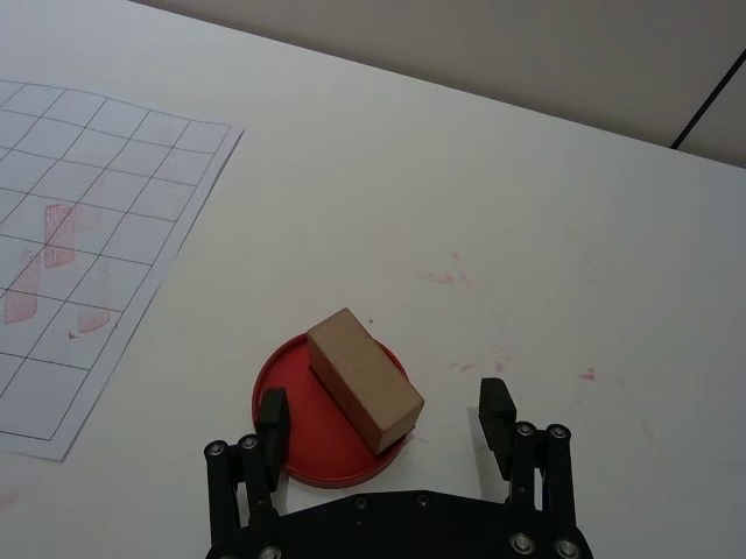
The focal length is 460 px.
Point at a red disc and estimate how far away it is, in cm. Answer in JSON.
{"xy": [328, 453], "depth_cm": 17.8}
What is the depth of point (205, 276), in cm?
22.6
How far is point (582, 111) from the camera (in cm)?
34.1
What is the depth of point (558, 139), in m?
0.326
